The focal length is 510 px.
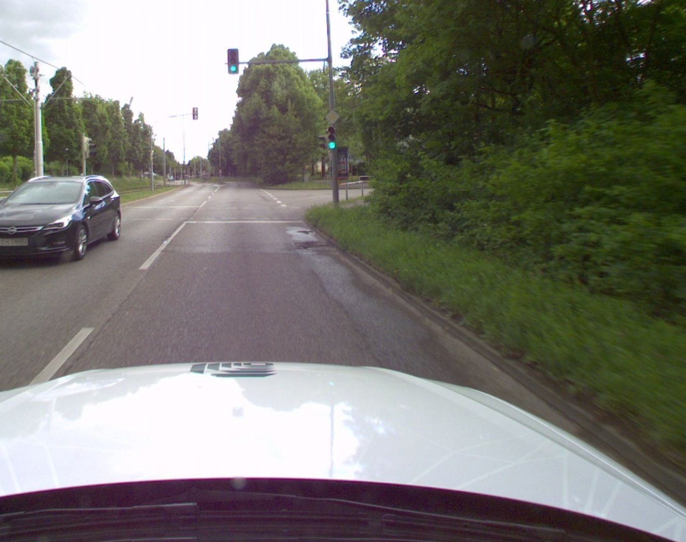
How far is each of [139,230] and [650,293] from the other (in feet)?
35.5

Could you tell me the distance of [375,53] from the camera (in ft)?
50.2

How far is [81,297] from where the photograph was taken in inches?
232

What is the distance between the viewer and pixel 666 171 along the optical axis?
5359 millimetres

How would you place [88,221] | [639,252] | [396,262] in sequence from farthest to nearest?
[88,221] → [396,262] → [639,252]

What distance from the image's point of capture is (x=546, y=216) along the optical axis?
6.44 meters

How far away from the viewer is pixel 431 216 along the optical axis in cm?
1096

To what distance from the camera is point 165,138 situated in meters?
70.8

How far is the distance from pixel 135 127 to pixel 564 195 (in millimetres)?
73607

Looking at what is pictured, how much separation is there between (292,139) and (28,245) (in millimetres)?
47214

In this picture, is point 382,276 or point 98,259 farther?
point 98,259

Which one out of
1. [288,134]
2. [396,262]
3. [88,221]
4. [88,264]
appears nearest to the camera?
[396,262]

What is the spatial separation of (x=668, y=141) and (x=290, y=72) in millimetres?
53734

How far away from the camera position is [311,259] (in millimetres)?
9048

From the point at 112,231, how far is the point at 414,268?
7.89 metres

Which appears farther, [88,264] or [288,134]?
[288,134]

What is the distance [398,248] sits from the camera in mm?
8134

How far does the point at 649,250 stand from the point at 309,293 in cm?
340

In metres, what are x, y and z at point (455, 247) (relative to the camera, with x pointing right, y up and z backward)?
(1.56, 0.38, -8.16)

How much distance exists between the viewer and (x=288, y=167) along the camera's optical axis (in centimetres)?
5203

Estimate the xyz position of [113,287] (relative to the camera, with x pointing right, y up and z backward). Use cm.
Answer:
(-299, -27, -635)

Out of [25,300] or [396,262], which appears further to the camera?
[396,262]

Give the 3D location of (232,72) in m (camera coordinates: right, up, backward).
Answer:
(-4.08, 7.26, -17.88)
